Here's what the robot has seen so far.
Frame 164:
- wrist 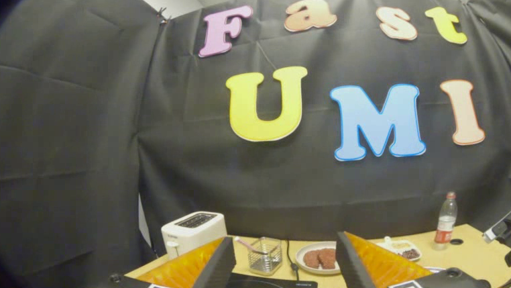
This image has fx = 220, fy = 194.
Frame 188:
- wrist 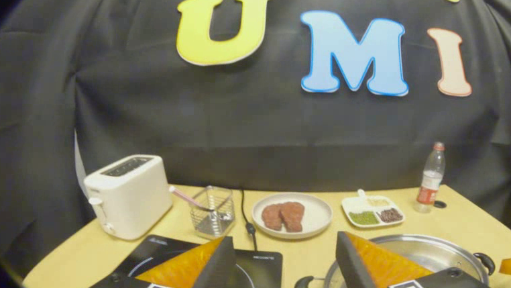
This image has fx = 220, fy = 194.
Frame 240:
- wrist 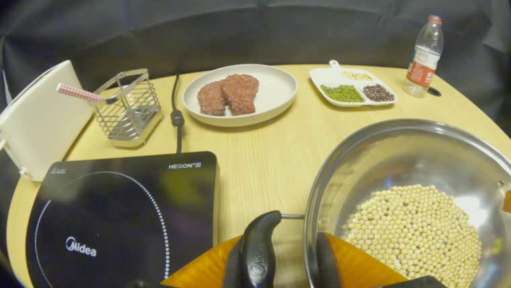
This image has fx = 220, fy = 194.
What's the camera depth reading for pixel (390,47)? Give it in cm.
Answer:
~47.7 centimetres
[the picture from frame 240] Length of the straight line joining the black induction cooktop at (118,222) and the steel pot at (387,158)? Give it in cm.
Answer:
~28.7 centimetres
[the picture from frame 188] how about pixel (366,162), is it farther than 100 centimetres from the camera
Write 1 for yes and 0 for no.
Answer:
0
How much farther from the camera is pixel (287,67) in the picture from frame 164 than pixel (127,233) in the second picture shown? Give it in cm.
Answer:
46.7 centimetres
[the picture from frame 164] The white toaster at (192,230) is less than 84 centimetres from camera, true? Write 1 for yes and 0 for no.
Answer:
1
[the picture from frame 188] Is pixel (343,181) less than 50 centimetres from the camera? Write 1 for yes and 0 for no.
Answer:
0
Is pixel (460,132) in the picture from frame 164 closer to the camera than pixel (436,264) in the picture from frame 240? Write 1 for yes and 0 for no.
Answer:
0
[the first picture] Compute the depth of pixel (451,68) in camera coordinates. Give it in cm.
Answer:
~63.2 centimetres
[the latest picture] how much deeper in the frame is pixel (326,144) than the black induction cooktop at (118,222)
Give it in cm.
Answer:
~13.9 centimetres
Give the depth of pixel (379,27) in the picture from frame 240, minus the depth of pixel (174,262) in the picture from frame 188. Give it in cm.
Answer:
33.0 centimetres
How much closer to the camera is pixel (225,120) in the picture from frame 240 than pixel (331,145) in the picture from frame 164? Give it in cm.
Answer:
47.0 centimetres
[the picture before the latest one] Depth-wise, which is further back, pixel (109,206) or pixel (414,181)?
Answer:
pixel (414,181)
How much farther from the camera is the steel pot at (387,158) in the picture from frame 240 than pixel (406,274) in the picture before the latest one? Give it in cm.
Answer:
13.4 centimetres
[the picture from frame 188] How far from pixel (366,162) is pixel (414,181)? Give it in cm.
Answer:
~24.4 centimetres
